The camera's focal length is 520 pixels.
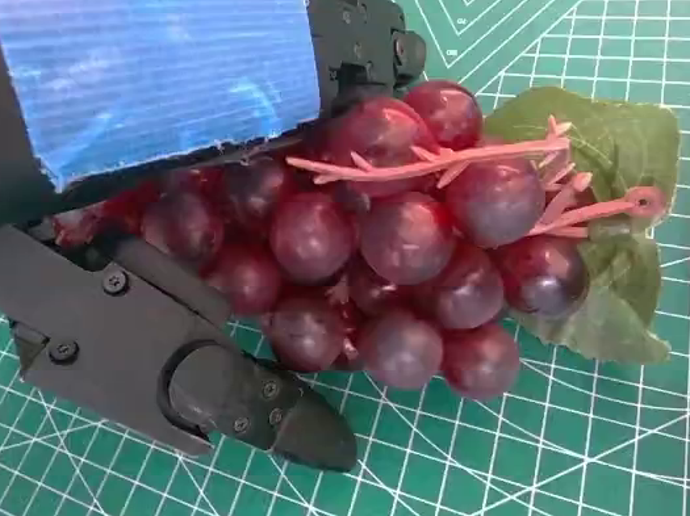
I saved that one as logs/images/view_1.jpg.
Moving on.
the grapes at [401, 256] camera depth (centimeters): 9.6
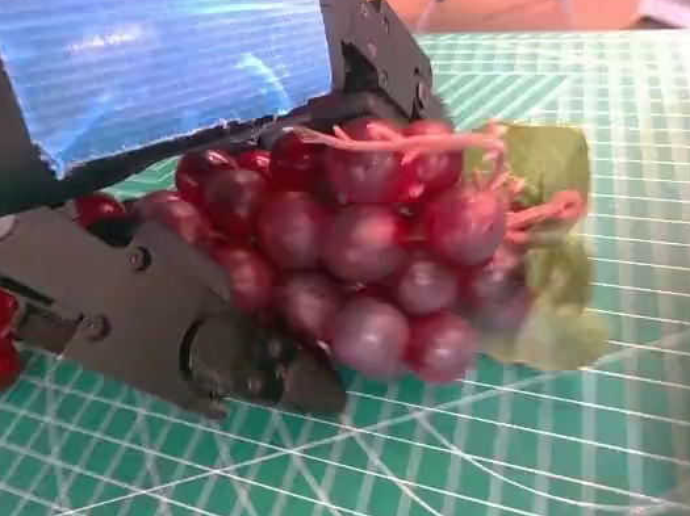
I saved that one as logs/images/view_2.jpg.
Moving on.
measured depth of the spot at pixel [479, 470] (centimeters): 11.6
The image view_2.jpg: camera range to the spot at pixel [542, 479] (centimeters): 11.3
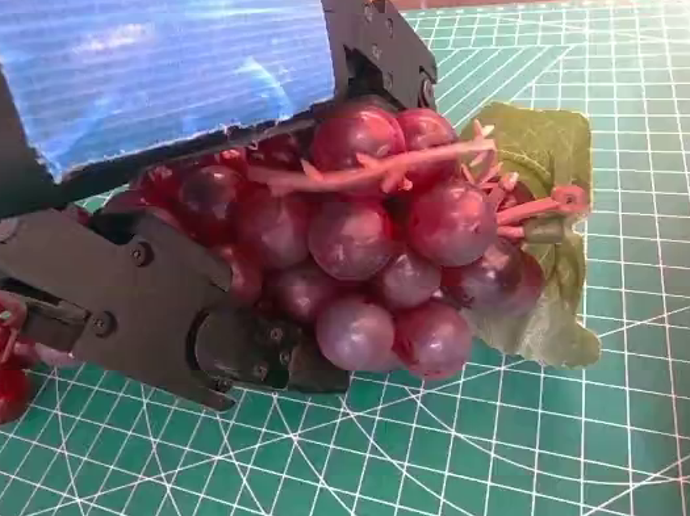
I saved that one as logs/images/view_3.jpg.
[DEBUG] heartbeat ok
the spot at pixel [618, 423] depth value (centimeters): 11.6
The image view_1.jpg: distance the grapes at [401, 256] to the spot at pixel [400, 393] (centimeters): 4.9
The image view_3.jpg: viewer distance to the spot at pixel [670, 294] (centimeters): 13.2
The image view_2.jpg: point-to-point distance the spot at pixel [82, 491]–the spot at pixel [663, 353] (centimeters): 14.8
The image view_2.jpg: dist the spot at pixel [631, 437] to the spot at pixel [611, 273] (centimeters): 4.8
